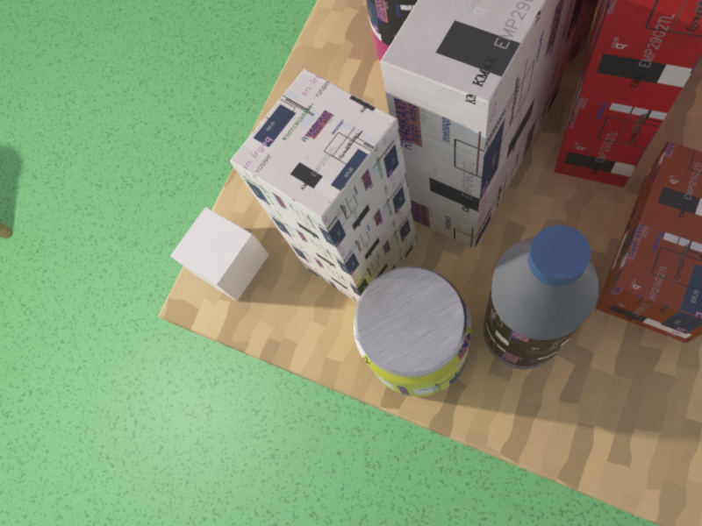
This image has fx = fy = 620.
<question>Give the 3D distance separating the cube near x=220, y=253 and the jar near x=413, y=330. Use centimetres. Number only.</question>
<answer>18.2</answer>
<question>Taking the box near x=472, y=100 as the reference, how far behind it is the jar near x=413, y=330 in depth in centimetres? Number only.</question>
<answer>8.9</answer>
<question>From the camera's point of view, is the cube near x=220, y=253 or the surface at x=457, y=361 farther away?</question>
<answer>cube near x=220, y=253</answer>
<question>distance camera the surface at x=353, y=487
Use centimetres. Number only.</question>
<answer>115.4</answer>
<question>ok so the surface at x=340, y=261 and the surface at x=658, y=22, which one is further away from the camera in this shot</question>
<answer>surface at x=340, y=261</answer>
